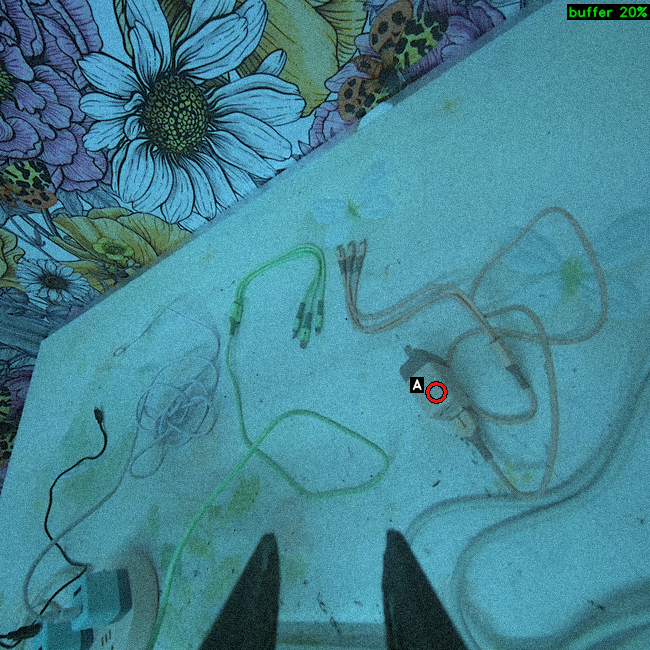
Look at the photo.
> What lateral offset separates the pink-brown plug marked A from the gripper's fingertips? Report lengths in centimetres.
Right: 8 centimetres
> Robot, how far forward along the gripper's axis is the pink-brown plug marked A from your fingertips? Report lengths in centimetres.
16 centimetres
